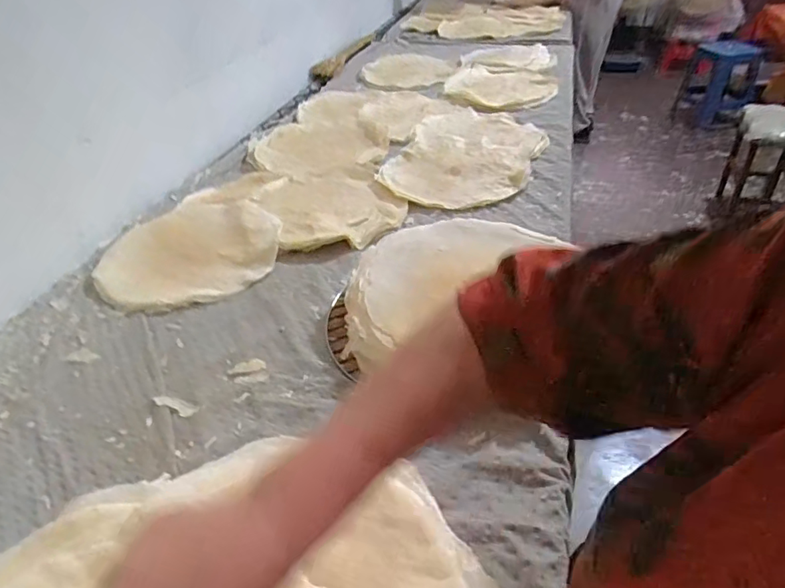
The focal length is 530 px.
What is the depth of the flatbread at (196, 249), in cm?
117.3
